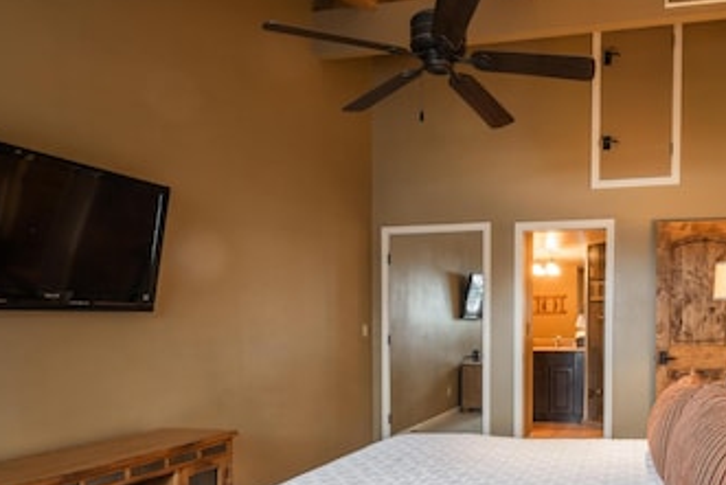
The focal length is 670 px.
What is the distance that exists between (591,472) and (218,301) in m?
2.47

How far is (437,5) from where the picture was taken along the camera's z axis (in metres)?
2.72

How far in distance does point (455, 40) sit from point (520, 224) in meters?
2.86

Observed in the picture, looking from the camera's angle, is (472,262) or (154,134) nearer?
(154,134)

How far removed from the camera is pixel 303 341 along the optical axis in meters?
4.93

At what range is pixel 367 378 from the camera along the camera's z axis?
5.78 metres

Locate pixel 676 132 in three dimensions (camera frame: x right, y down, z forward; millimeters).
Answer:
(2452, -851, 5047)

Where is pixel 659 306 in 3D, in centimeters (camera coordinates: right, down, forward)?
(231, 50, 499)

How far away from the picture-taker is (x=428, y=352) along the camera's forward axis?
242 inches

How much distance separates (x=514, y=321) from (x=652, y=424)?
312 centimetres

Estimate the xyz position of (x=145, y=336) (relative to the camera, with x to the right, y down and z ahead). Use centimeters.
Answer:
(-111, 50, 359)

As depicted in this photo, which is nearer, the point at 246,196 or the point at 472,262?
the point at 246,196

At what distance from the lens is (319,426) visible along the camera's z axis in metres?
5.04

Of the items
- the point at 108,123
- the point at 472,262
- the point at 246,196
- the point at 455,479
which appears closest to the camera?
the point at 455,479

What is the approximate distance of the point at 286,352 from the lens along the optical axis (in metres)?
4.72

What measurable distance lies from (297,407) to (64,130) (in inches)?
97.1

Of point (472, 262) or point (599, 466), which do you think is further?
point (472, 262)

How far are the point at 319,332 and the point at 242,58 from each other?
79.9 inches

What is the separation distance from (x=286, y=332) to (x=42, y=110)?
218 cm

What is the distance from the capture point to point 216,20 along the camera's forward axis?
4.20 meters

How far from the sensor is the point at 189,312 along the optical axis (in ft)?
12.8

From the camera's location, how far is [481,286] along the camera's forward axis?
5763mm

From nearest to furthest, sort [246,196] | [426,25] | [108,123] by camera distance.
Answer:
[426,25], [108,123], [246,196]
